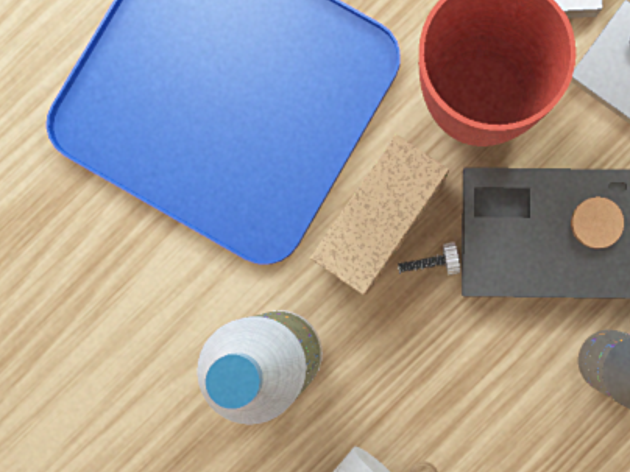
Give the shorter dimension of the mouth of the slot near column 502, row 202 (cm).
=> 2
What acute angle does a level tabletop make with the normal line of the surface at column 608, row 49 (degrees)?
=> 90
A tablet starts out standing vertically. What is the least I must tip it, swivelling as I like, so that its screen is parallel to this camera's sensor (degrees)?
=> 84
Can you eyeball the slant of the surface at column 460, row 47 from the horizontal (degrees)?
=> 81
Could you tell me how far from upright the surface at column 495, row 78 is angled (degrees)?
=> 90
